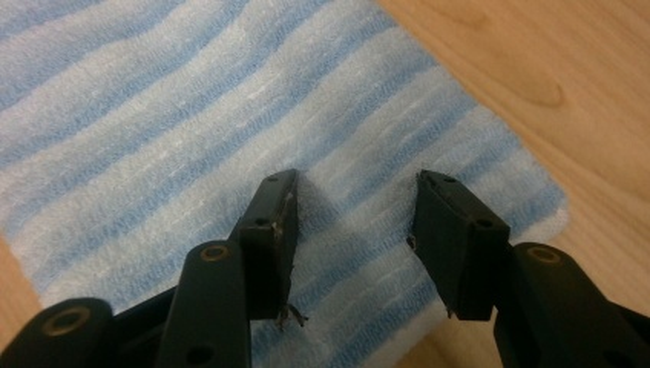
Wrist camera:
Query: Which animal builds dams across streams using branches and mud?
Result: A beaver
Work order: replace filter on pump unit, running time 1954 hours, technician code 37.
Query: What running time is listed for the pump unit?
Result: 1954 hours
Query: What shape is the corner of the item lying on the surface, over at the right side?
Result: It is a slightly rounded corner.
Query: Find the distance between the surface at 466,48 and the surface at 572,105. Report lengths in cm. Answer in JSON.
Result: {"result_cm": 4.5}
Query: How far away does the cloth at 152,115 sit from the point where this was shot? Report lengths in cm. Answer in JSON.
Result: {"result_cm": 10.4}
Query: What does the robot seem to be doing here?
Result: Probably picking up or handling a cloth
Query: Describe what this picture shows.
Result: Two black gripper fingers are held open over a blue and white striped cloth on a wood-grain surface.
